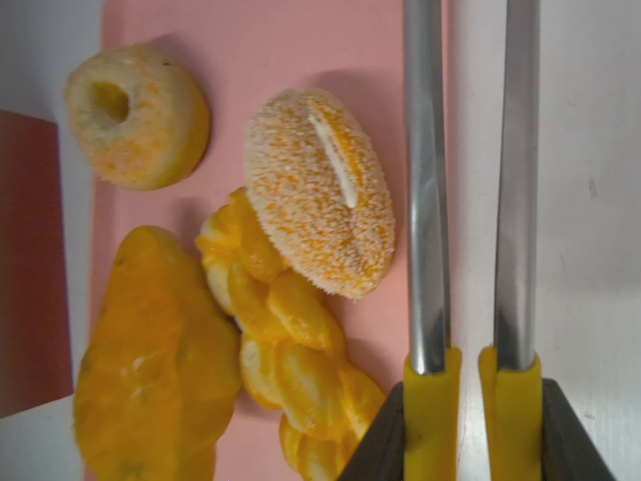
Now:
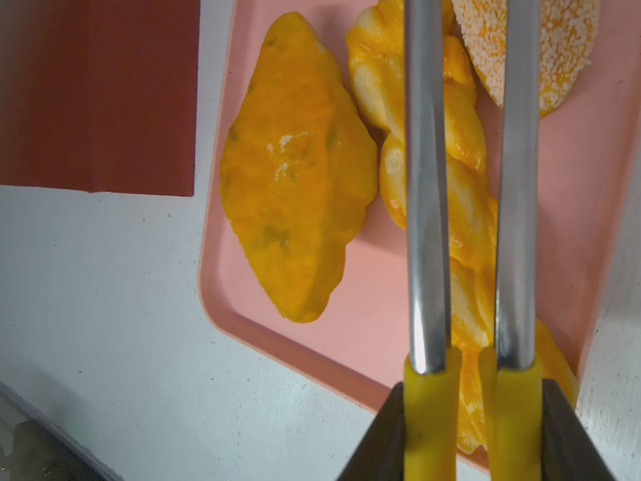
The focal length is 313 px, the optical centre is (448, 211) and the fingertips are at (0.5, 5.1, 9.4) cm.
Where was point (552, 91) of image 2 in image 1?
[365, 282]
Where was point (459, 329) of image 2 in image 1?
out of view
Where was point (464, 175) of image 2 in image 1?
[309, 360]
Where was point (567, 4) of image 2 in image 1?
[352, 225]
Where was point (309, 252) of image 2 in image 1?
[166, 479]
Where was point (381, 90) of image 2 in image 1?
[229, 291]
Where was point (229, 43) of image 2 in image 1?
[90, 246]
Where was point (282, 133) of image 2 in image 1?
[135, 355]
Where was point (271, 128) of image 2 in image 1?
[124, 351]
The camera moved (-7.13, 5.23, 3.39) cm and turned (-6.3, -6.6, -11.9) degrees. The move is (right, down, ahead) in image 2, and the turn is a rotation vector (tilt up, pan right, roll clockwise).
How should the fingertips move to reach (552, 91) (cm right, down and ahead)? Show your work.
Same point in image 1: (365, 282)
Lens distortion: small
Corrected for the turn = (365, 282) rotated by (6.3, 6.6, 11.9) degrees = (395, 231)
Parallax in x = 395 − 552 = -157 px
Pixels from centre = 395 − 448 = -53 px
Depth = (focal length × move right − pixels from centre × move ahead) / parallax = (313 × (-7.13) − (-53) × 3.39) / (-157) = (-2231.69 − (-179.67)) / (-157) = -2052.02 / (-157) = 13.1 cm
Right of the camera ≈ 4.3 cm
Down from the camera ≈ -4.7 cm
Offset = (right, down, depth) − fingertips = (4.3, -4.7, 13.1) − (0.5, 5.1, 9.4) = (3.8, -9.8, 3.7) cm
If I closed now, would that point be between the fingertips? no
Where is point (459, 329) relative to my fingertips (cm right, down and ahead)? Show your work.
Same point in image 1: out of view, so can't triangulate
Depth by eye ≈ 13.9 cm
Right of the camera ≈ 0.5 cm
Down from the camera ≈ 4.9 cm
Offset = (right, down, depth) − fingertips = (0.5, 4.9, 13.9) − (0.5, 5.1, 9.4) = (0.0, -0.2, 4.5) cm
If I closed now, would that point be between the fingertips? no
